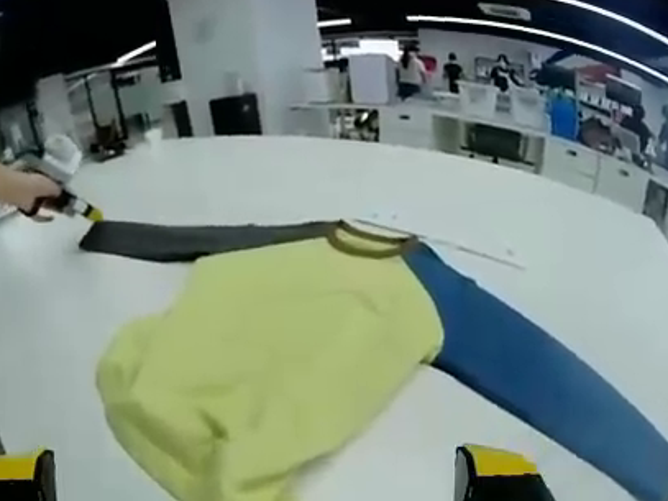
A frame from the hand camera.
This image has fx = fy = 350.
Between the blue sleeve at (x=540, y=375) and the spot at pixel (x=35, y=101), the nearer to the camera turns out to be the blue sleeve at (x=540, y=375).
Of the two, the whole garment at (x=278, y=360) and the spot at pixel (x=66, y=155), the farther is the spot at pixel (x=66, y=155).
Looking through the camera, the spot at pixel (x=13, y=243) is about 614 mm away.
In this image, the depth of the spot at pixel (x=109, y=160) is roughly 1415 mm.
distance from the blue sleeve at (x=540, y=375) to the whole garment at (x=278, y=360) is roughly 255 mm
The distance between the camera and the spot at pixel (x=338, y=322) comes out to 342 mm.
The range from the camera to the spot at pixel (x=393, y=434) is 236 mm.
